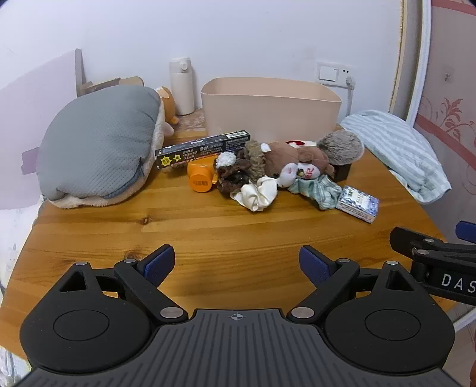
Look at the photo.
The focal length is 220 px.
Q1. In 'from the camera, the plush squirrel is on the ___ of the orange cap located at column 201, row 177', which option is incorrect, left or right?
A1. left

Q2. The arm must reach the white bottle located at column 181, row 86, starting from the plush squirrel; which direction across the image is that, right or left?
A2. left

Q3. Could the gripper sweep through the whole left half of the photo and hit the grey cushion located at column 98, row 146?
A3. yes

